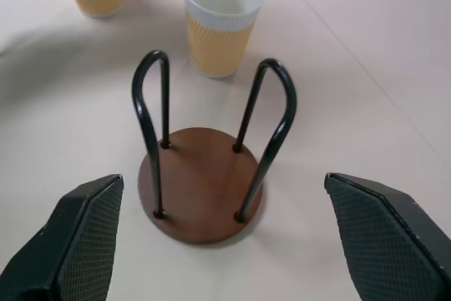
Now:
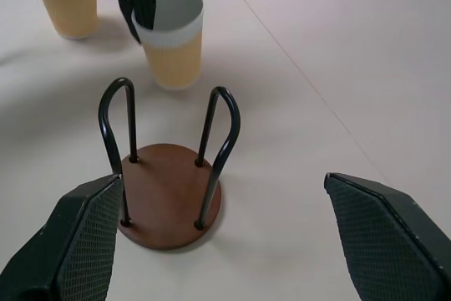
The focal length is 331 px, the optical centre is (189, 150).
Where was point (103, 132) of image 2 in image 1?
[139, 112]
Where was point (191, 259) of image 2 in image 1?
[231, 255]
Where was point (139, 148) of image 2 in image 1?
[171, 132]
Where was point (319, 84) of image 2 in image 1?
[367, 60]
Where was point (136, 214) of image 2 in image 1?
[170, 205]
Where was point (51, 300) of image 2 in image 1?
on the gripper
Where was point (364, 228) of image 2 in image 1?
on the gripper
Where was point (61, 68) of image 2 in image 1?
[85, 48]
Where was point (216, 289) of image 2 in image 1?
[260, 289]
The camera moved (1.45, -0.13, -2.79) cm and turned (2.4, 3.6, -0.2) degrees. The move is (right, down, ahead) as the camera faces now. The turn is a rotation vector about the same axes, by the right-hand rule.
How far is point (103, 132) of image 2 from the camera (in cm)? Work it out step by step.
In image 1: (139, 112)
Lens distortion: small
Corrected for the turn = (139, 112) rotated by (-2.4, -3.6, 0.2) degrees = (118, 125)
Shift in x = 118 - 103 = 15 px
Pixels from centre = 118 - 189 = -71 px
Depth = (focal length * move right - pixels from centre * move ahead) / shift = (331 * 1.45 - (-71) * (-2.79)) / 15 = (479.95 - 198.09) / 15 = 281.86 / 15 = 18.8 cm
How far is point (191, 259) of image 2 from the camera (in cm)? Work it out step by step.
In image 1: (231, 255)
Lens distortion: small
Corrected for the turn = (231, 255) rotated by (-2.4, -3.6, 0.2) degrees = (210, 270)
Shift in x = 210 - 191 = 19 px
Pixels from centre = 210 - 189 = 21 px
Depth = (focal length * move right - pixels from centre * move ahead) / shift = (331 * 1.45 - 21 * (-2.79)) / 19 = (479.95 - (-58.59)) / 19 = 538.54 / 19 = 28.3 cm
